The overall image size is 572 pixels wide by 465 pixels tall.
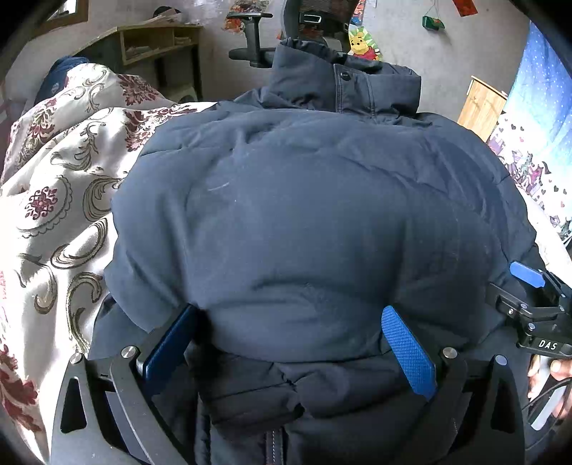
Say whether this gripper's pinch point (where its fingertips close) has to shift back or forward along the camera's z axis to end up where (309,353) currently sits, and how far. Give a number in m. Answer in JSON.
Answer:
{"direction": "back", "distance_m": 0.039}

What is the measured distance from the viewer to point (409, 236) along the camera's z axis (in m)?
0.101

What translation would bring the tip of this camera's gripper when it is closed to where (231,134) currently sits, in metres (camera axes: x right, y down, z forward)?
(-0.040, -0.110, 0.009)

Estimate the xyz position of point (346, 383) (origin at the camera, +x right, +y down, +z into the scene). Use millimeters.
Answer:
(27, 65, 82)

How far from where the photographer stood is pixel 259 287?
9.6cm

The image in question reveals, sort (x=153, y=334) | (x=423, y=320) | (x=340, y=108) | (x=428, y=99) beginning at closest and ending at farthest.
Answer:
(x=153, y=334), (x=423, y=320), (x=340, y=108), (x=428, y=99)

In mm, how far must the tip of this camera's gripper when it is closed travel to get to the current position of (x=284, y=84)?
244

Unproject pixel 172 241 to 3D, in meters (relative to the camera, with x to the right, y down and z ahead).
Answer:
(-0.062, 0.000, 0.107)

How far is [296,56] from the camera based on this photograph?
0.194 m

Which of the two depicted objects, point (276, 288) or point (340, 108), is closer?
point (276, 288)

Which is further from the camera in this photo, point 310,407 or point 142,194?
point 142,194

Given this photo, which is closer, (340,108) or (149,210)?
(149,210)

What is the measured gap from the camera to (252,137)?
0.138 meters

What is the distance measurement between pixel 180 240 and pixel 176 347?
0.182ft

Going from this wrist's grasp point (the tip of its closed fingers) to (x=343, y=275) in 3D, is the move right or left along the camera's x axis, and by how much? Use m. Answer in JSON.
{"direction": "right", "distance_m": 0.025}

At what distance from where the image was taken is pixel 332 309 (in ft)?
0.307

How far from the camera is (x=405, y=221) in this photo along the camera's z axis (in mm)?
102

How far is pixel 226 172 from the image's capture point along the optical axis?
11.8 centimetres

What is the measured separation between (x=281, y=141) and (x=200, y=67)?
1.729 m

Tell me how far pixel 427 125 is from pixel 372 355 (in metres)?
0.326

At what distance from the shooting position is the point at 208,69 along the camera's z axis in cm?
118.3

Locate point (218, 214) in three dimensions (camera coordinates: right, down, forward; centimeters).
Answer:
(-3.6, -1.4, 10.8)

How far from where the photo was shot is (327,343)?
3.60 inches

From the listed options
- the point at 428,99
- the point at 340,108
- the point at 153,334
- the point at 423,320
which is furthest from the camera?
the point at 428,99

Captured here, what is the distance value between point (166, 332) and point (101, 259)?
0.120 m

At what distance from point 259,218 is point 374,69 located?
349mm
